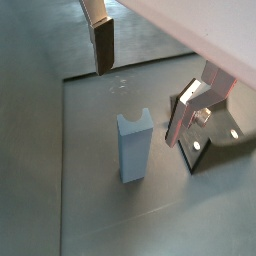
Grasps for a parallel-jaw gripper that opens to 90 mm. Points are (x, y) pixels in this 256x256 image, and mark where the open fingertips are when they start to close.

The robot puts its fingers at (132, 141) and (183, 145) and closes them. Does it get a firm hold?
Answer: No

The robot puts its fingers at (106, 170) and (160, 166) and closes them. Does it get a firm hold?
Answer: No

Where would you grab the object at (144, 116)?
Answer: [[109, 149], [157, 134]]

